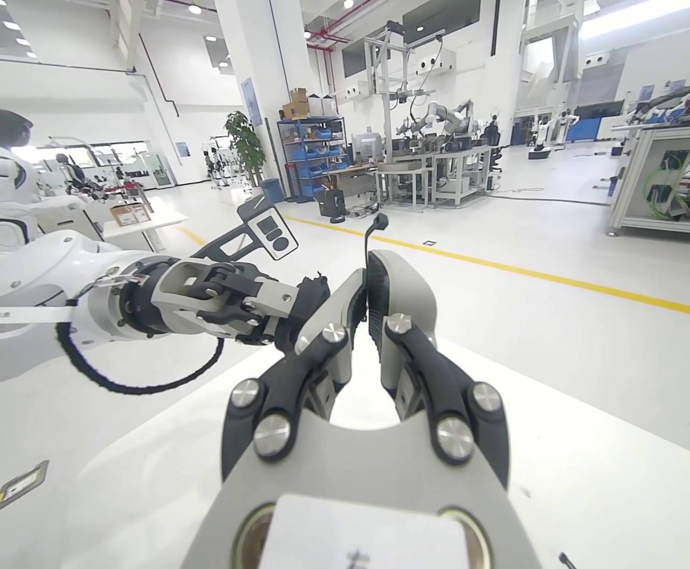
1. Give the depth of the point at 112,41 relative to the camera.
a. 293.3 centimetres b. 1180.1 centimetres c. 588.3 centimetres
c.
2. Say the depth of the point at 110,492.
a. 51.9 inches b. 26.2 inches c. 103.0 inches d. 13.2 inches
d.
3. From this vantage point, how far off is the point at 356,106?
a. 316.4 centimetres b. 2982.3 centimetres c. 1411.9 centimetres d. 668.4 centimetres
d.
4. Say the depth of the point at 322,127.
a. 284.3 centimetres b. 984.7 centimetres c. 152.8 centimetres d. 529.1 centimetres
d.
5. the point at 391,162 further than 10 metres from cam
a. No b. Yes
a.
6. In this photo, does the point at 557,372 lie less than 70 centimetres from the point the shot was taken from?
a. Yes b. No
b.
